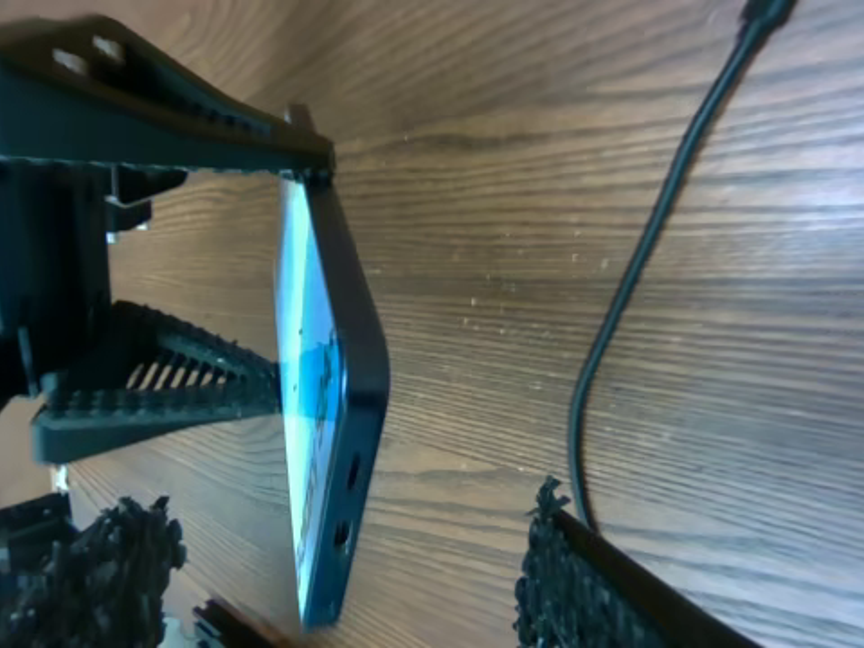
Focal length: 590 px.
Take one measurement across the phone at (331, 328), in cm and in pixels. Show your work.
Physical size ≈ 8.8 cm
Opposite edges: (323, 185), (347, 577)
Size in pixels = √((347 − 323)² + (577 − 185)²) = 393 px
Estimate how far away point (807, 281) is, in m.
0.18
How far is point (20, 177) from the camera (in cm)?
14.3
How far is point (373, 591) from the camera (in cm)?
36.2
